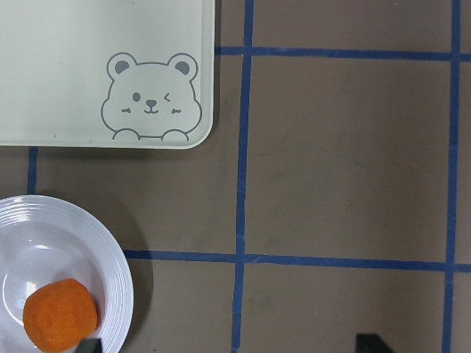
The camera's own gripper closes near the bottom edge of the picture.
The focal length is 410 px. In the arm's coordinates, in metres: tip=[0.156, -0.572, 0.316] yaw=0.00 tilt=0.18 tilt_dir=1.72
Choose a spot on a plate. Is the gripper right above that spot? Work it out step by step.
Plate: at (20, 244)
Going straight down, the gripper lands at: (215, 265)
Error right in the image ≈ -0.220 m
Error up in the image ≈ 0.030 m
Image right, in the arm's axes = (cos(yaw), sin(yaw)) = (cos(0.00), sin(0.00)) = (1.000, 0.000)
Image up, in the arm's axes = (-sin(yaw), cos(yaw)) = (0.000, 1.000)
Move = error right * image right + error up * image up = -0.220 * (1.000, 0.000) + 0.030 * (0.000, 1.000) = (-0.220, 0.030) m
Target = tip + move = (0.156, -0.572) + (-0.220, 0.030) = (-0.064, -0.542) m
Distance to move = sqrt((-0.220)^2 + 0.030^2) = 0.222 m
Lined up (within 0.02 m)? 0.222 >= 0.02, so no
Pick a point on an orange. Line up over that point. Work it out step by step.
Orange: at (60, 316)
Going straight down, the gripper lands at: (215, 265)
Error right in the image ≈ -0.157 m
Error up in the image ≈ -0.041 m
Image right, in the arm's axes = (cos(yaw), sin(yaw)) = (cos(0.00), sin(0.00)) = (1.000, 0.000)
Image up, in the arm's axes = (-sin(yaw), cos(yaw)) = (0.000, 1.000)
Move = error right * image right + error up * image up = -0.157 * (1.000, 0.000) + (-0.041) * (0.000, 1.000) = (-0.157, -0.041) m
Target = tip + move = (0.156, -0.572) + (-0.157, -0.041) = (-0.001, -0.613) m
Distance to move = sqrt((-0.157)^2 + (-0.041)^2) = 0.162 m
Lined up before moving (within 0.02 m)? 0.162 >= 0.02, so no
